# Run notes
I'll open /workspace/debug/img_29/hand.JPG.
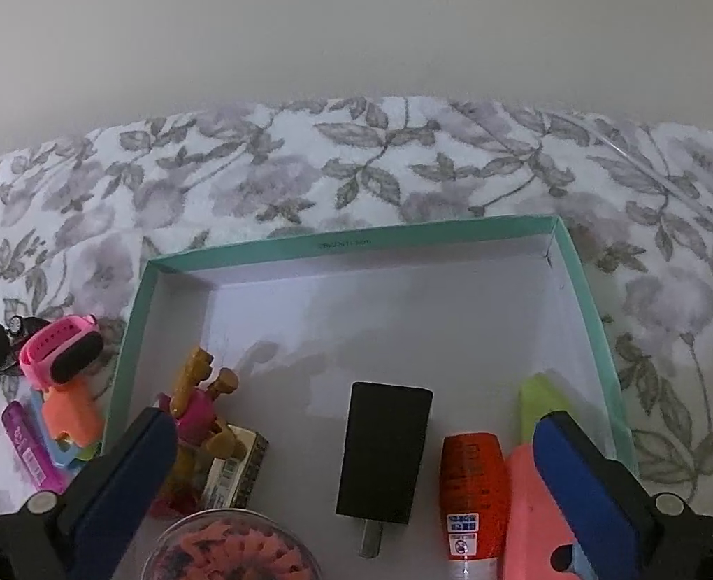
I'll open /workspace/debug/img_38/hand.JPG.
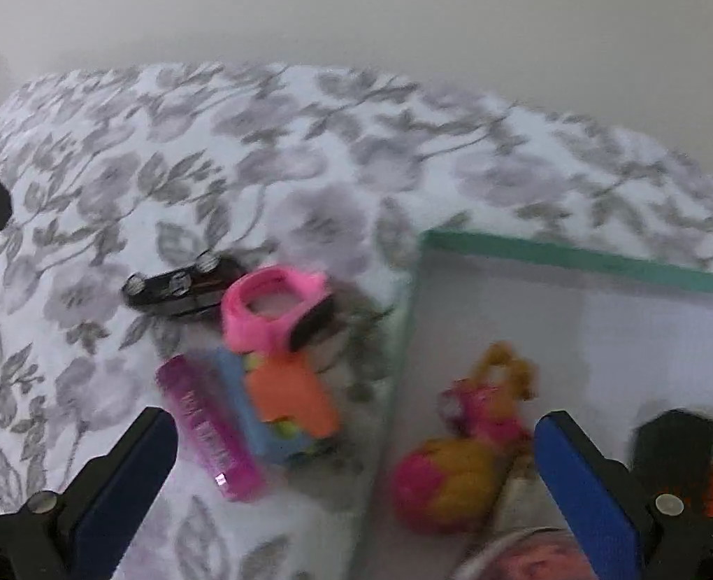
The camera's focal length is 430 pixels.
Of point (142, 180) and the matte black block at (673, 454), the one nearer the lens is the matte black block at (673, 454).
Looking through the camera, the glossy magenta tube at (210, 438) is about 18.2 centimeters away.
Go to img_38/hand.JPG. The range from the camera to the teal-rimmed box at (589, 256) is 19.8 centimeters.
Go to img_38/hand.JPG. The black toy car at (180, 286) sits 21.0 centimeters from the camera.
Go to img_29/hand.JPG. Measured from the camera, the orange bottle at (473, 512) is 14.2 centimeters away.
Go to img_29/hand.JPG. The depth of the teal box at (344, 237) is 22.0 centimeters.
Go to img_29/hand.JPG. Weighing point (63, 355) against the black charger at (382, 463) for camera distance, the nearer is the black charger at (382, 463).
